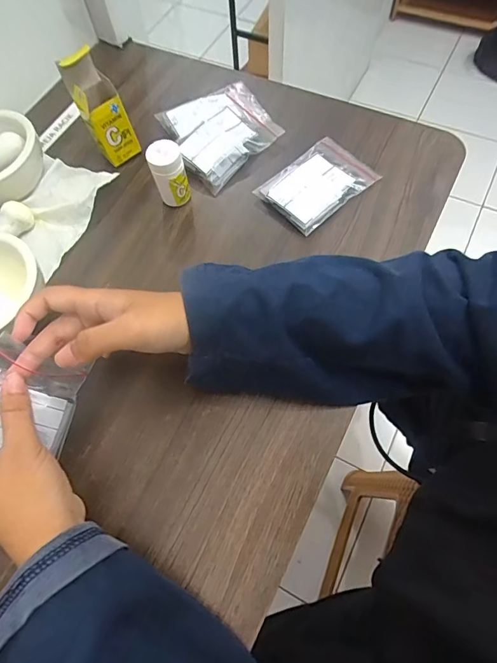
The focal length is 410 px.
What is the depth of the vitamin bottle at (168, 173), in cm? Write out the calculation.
Edges: (158, 140), (180, 207)
Real size ≈ 6.3 cm
Size in the image = √((180 - 158)² + (207 - 140)²) = 71 px
Distance = focal length · real size / size in the image = 410 · 6.3 / 71 = 36.4 cm
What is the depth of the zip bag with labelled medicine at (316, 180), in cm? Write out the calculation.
Edges: (253, 193), (381, 177)
Real size ≈ 12.0 cm
Size in the image = √((381 - 253)² + (193 - 177)²) = 129 px
Distance = focal length · real size / size in the image = 410 · 12.0 / 129 = 38.1 cm
